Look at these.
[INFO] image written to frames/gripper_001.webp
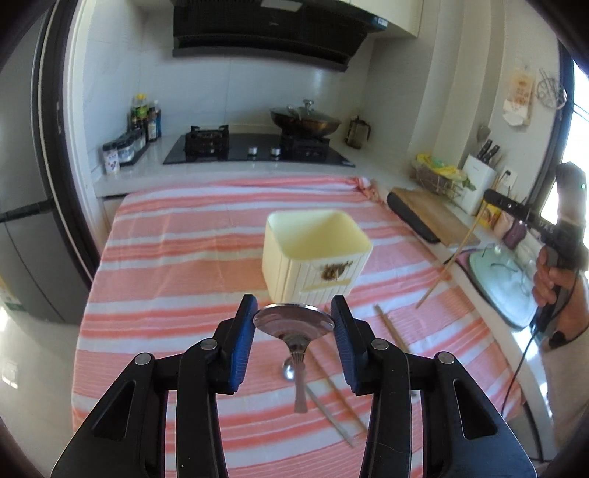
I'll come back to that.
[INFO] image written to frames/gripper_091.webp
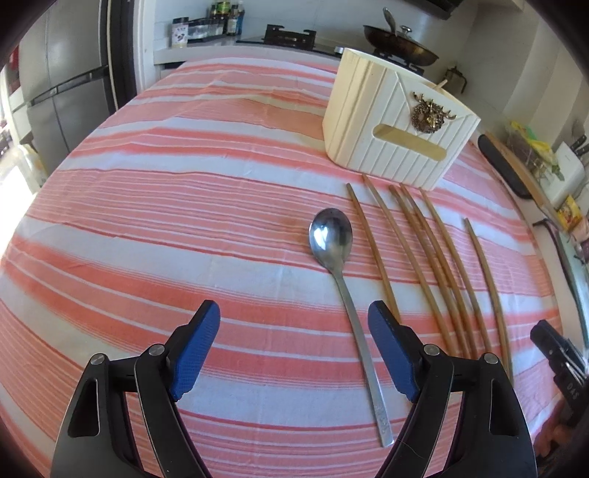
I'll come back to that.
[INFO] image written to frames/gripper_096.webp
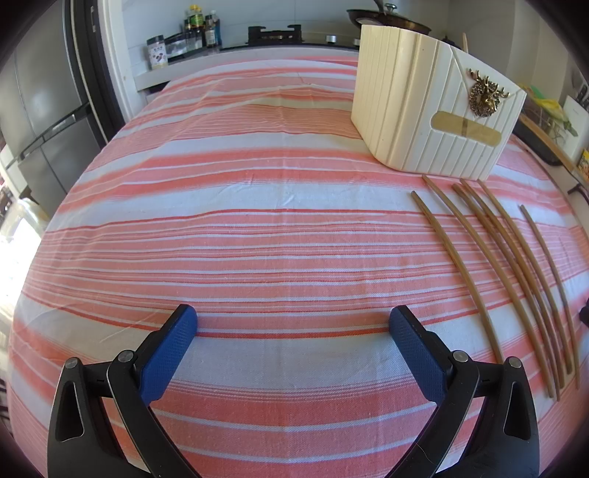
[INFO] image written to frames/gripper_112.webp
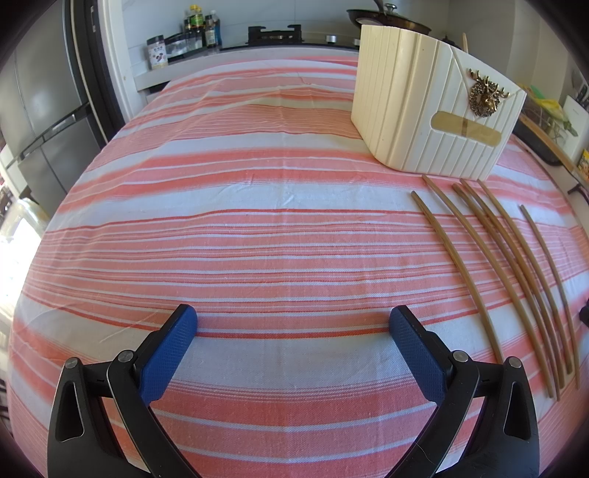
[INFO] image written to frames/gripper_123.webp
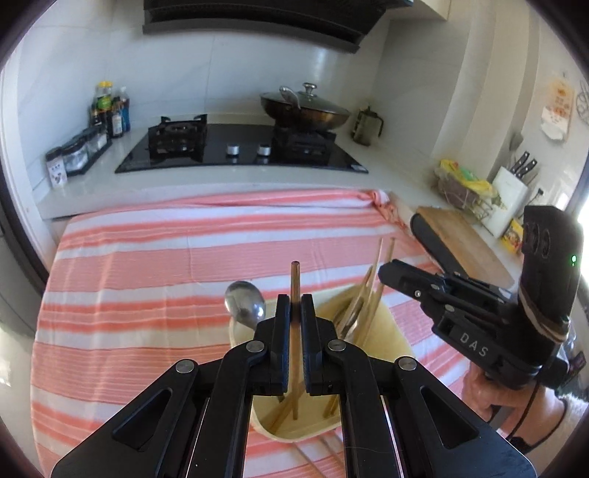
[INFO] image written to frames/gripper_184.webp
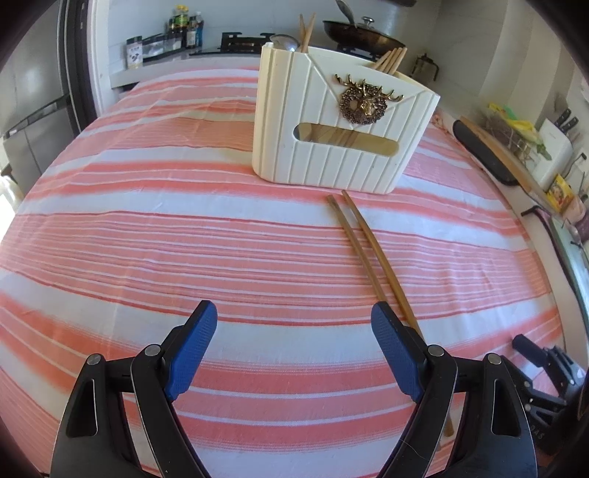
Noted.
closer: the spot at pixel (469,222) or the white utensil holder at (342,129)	The white utensil holder at (342,129).
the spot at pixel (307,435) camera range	3.7 inches.
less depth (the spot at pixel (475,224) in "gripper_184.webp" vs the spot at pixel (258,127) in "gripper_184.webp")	The spot at pixel (258,127) in "gripper_184.webp".
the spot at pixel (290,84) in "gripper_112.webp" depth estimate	12.6 inches.
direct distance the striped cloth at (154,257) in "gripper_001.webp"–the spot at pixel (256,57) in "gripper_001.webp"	42.3 inches.
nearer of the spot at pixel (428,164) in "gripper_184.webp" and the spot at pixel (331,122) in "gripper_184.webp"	The spot at pixel (331,122) in "gripper_184.webp".
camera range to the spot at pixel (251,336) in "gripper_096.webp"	4.0 inches.
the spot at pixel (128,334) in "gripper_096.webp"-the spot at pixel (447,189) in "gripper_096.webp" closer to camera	The spot at pixel (128,334) in "gripper_096.webp".
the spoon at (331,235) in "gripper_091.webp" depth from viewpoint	6.3 inches.
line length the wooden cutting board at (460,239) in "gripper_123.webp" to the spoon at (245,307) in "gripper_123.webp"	22.0 inches.
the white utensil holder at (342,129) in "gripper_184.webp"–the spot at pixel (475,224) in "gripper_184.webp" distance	9.2 inches.
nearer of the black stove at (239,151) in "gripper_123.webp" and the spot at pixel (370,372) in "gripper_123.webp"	The spot at pixel (370,372) in "gripper_123.webp".
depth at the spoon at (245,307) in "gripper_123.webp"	7.6 inches.
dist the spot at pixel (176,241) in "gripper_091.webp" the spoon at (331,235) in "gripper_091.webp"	4.5 inches.
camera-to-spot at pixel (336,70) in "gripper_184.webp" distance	4.9 inches.
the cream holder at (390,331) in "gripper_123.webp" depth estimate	8.2 inches.
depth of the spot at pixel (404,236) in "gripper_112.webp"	5.4 inches.
